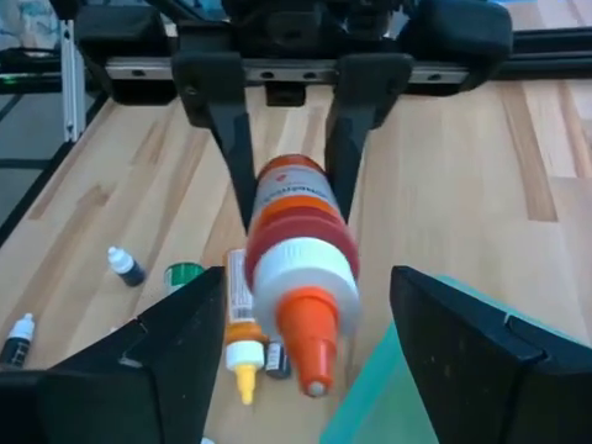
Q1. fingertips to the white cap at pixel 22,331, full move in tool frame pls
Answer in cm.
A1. left: 23.5 cm; down: 15.4 cm; forward: 19.5 cm

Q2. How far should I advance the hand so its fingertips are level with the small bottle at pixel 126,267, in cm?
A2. 22.2 cm

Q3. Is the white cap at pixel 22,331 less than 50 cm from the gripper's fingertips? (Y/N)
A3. Y

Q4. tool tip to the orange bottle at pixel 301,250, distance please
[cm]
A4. 1.2 cm

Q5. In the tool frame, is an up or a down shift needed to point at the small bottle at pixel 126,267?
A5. down

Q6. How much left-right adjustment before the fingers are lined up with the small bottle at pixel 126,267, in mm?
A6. left: 147 mm

